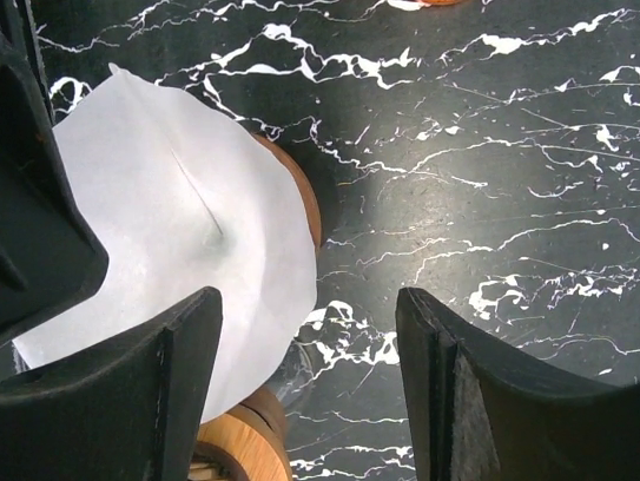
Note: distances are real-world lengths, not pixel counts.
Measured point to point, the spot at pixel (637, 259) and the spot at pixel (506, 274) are 3.9 inches apart.
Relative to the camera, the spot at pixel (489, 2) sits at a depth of 12.7 inches.
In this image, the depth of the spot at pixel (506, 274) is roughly 14.0 inches.
